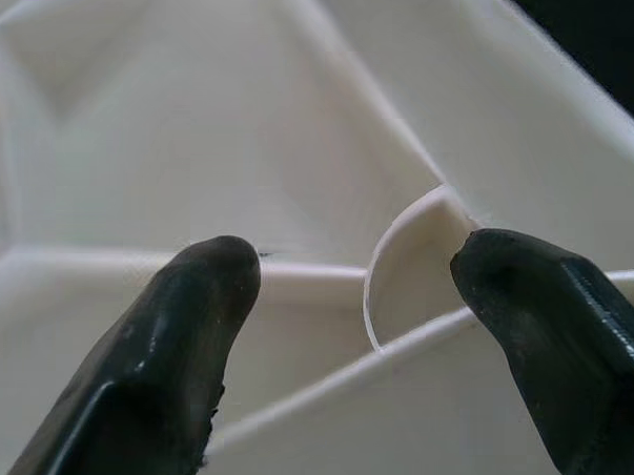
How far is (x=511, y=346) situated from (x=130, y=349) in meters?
0.067

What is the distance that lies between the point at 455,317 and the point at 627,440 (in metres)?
0.046

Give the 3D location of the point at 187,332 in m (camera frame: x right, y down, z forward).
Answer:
(-0.019, 0.014, 0.064)

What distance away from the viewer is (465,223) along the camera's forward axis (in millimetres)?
111

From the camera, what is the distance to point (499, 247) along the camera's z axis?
0.084 metres

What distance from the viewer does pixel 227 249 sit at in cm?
9.0

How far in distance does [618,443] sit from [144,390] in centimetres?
6.3

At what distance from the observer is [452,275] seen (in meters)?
0.106

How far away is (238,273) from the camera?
90 mm

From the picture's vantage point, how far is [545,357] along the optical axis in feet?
0.225

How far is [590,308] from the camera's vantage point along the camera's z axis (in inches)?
2.41

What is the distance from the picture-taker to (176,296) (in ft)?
0.222

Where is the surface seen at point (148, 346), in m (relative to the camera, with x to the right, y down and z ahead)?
(-0.023, 0.015, 0.060)

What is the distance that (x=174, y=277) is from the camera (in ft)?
0.238

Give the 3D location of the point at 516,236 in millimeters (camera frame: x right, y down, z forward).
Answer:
(40, 0, 84)
